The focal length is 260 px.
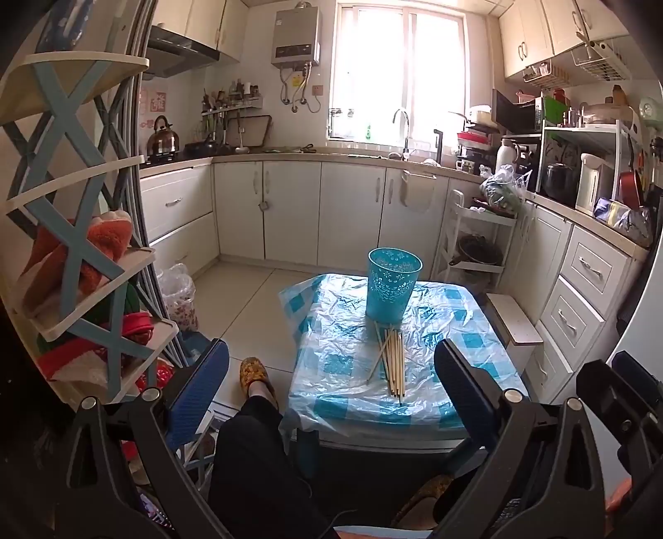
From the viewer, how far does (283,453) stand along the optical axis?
0.34 metres

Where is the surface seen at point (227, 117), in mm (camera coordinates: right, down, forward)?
(-855, -1263, 1731)

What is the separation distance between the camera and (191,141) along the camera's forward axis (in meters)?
1.79

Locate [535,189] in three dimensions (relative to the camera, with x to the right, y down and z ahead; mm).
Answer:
(1202, -467, 1073)

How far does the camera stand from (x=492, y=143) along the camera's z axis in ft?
4.47

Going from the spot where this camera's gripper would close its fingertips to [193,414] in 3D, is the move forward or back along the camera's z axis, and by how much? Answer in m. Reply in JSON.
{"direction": "back", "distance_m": 0.053}

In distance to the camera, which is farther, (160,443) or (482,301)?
(482,301)

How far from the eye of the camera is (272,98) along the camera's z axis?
66.85 inches

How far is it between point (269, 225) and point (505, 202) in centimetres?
140.9

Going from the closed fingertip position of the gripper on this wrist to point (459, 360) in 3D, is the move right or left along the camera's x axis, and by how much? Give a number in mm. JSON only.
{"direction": "right", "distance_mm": 54}

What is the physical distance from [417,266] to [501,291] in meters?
1.00

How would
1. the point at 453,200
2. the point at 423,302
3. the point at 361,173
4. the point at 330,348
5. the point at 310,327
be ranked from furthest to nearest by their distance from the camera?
the point at 361,173, the point at 453,200, the point at 423,302, the point at 310,327, the point at 330,348

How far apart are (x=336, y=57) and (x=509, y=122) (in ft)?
4.63

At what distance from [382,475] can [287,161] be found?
5.225 ft

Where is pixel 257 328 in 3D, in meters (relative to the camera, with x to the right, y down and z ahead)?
(-0.360, 0.292, 1.222)

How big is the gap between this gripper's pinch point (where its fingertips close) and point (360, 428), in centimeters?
34.3

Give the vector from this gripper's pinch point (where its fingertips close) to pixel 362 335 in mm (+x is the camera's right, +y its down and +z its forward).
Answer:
(78, 120, 458)

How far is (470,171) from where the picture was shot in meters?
1.39

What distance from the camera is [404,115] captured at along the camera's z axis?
1.68 metres

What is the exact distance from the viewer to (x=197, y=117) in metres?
1.69

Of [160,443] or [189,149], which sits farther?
[189,149]

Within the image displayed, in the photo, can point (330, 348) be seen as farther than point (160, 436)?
Yes

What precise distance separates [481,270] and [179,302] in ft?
5.02

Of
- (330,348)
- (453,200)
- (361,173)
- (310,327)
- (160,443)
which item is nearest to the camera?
(160,443)

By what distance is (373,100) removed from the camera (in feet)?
5.49

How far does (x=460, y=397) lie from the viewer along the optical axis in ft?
0.28

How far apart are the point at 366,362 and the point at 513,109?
1978mm
